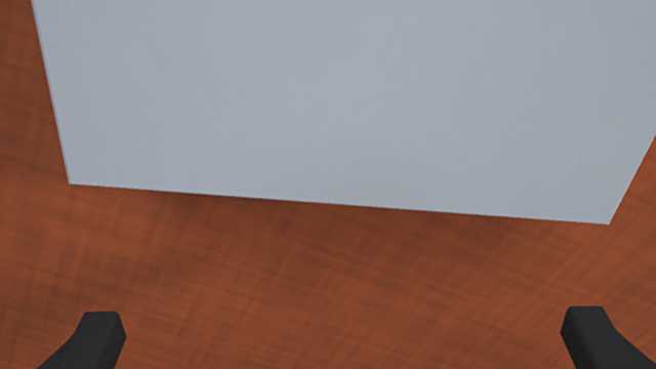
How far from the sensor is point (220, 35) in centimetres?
9.5

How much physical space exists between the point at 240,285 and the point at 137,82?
0.374 feet

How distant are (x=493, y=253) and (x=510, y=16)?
11.5 cm

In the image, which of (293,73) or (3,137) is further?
(3,137)

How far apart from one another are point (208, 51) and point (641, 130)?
0.274 ft

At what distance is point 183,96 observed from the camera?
0.332 ft

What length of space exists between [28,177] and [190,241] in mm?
53

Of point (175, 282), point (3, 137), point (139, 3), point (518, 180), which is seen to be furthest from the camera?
point (175, 282)

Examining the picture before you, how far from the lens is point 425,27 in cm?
9.4

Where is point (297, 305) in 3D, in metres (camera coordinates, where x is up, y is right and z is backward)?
(-0.046, -0.011, -0.206)

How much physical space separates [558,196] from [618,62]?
3.0 cm

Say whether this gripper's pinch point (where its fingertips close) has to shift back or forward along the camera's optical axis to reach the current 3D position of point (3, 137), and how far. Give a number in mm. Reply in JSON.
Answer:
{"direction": "forward", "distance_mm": 41}

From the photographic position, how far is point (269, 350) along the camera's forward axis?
221 mm

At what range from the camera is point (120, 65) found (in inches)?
3.84

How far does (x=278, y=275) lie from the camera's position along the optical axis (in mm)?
197

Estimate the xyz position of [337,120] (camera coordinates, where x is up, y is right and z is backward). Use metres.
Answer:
(0.012, 0.002, -0.105)

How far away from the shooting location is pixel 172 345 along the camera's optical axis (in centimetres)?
21.8

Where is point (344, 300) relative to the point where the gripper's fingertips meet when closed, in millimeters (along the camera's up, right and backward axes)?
(-13, 3, -84)

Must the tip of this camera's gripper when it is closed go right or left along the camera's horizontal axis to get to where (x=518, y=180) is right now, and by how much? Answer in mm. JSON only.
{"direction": "right", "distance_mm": 36}

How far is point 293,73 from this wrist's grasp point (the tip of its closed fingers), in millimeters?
56

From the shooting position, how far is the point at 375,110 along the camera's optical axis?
10.3 centimetres

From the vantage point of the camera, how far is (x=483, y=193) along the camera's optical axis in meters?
0.115

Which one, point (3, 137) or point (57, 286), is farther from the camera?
point (57, 286)

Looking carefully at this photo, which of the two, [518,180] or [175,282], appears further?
[175,282]

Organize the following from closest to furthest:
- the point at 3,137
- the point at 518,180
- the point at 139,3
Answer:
the point at 139,3 < the point at 518,180 < the point at 3,137

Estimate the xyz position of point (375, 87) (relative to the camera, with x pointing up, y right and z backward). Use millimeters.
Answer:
(18, 9, -101)

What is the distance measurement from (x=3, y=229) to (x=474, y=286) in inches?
6.45
